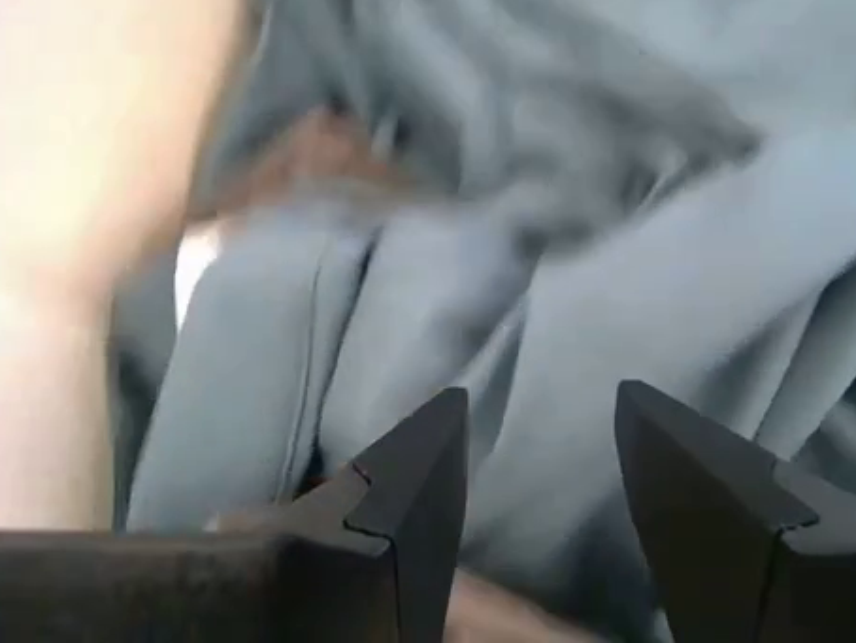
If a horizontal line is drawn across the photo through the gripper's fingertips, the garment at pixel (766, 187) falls above it.
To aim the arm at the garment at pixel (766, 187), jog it 51 millimeters to the right and 34 millimeters up.
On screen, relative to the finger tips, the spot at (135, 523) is lower.
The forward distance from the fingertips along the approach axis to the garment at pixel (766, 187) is 42 millimeters.
